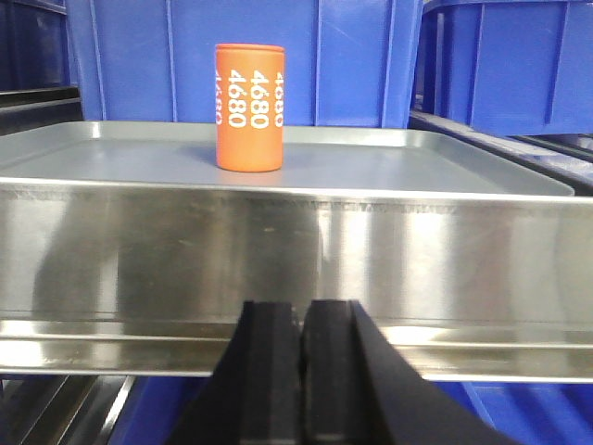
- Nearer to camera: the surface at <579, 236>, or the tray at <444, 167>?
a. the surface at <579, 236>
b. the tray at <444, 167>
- a. the surface at <579, 236>
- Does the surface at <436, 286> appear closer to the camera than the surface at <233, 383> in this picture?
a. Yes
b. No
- b. No
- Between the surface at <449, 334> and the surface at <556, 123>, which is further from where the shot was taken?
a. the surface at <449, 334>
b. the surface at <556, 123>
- b. the surface at <556, 123>
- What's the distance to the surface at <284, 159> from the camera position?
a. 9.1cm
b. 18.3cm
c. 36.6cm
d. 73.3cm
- c. 36.6cm
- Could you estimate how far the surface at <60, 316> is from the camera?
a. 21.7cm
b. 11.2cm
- a. 21.7cm
